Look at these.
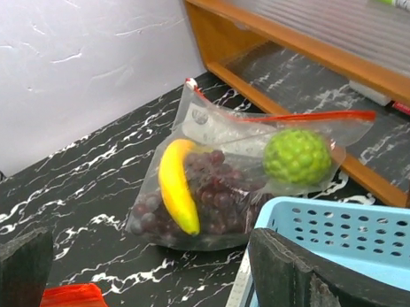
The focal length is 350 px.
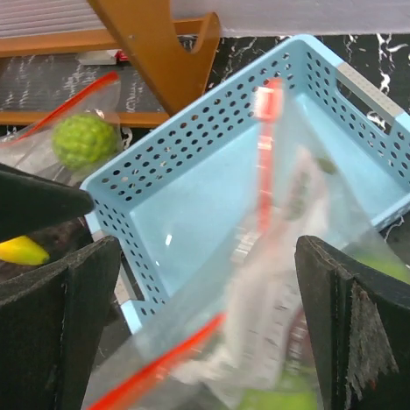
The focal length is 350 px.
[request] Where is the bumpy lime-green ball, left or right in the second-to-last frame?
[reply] right
